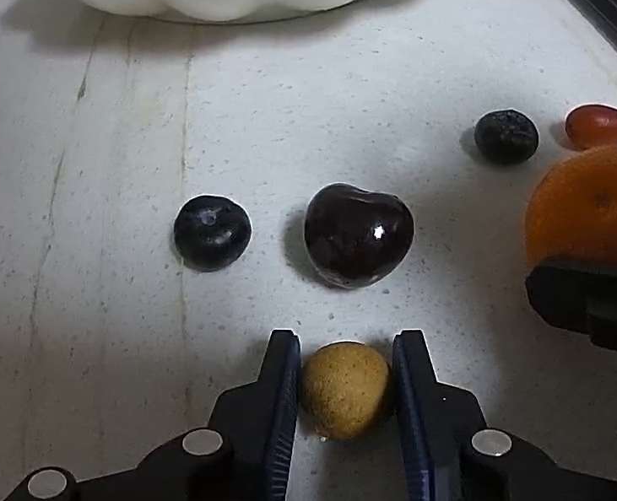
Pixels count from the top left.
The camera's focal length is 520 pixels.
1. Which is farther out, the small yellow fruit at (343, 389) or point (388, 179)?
Farther: point (388, 179)
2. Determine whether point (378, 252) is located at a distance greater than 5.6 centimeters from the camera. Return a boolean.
true
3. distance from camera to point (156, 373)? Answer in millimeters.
I'd say 131 millimeters.
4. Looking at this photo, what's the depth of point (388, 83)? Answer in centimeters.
It's about 19.6 centimeters away.
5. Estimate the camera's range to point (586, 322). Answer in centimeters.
Maybe 11.3 centimeters.
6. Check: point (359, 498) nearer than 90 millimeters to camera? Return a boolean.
false
